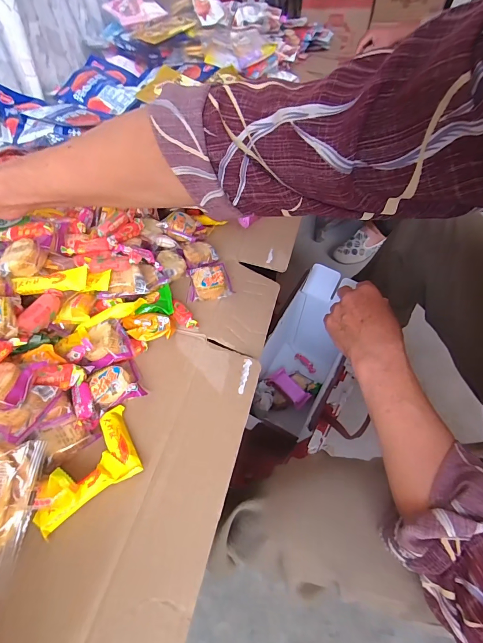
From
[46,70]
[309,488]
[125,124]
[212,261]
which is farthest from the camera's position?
[46,70]

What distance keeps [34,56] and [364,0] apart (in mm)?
2313

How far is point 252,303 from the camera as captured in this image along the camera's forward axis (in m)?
0.451

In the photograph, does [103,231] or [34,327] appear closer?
[34,327]

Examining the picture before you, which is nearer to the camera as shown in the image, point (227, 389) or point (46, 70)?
point (227, 389)

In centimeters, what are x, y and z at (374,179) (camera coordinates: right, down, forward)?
(8.2, -8.8, 20.6)

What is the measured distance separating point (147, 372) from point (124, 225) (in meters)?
0.199

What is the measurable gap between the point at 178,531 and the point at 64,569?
0.292ft

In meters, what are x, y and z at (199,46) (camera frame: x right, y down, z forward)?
(-0.101, -0.665, 0.809)

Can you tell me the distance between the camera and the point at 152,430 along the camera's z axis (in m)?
0.325

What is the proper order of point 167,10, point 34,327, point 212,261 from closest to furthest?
point 34,327 < point 212,261 < point 167,10

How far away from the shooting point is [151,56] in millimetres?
818

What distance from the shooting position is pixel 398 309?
2.201 ft

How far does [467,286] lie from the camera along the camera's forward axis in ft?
1.960

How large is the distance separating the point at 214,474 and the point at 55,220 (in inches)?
13.24

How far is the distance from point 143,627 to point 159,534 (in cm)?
5.8

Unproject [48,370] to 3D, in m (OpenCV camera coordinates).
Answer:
(-0.177, 0.045, 0.305)

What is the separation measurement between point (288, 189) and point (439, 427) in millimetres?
236

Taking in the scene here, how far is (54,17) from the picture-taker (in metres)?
0.751

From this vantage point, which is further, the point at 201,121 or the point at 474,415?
the point at 474,415

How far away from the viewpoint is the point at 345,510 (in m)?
0.272

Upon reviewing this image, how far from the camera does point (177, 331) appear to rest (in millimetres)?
400

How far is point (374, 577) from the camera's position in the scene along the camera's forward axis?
0.869 feet
